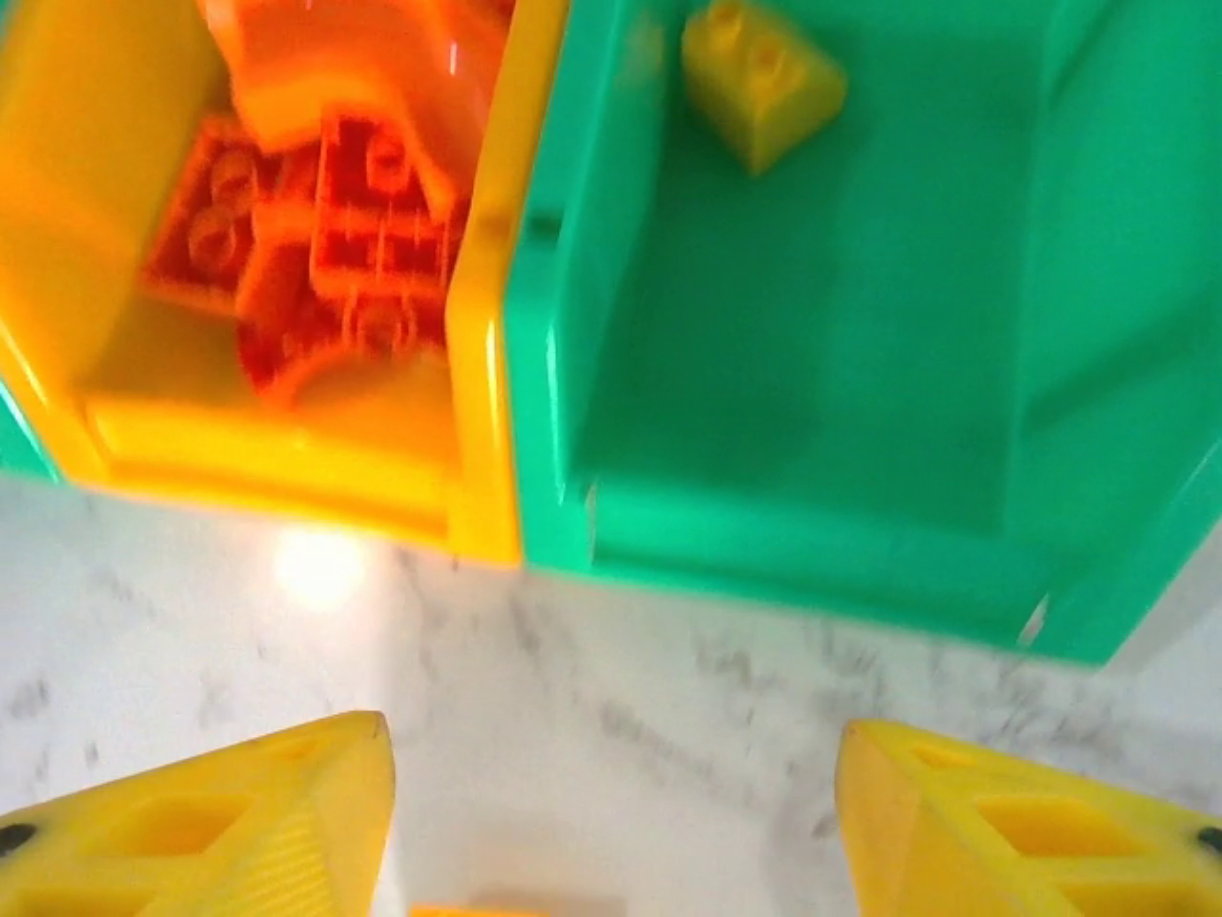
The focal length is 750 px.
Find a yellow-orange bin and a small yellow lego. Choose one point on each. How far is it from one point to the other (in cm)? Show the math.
Yellow-orange bin: at (128, 383), depth ~ 18.9 cm
Small yellow lego: at (766, 86), depth ~ 18.3 cm
Gap across the image ~ 17.6 cm
Depth gap = 18.9 - 18.3 = 0.6 cm
Straight-line distance = sqrt(gap across the image**2 + depth gap**2) = sqrt(17.6**2 + 0.6**2) = 17.6 cm
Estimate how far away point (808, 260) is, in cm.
20.3
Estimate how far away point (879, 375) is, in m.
0.193
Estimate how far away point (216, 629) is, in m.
0.209
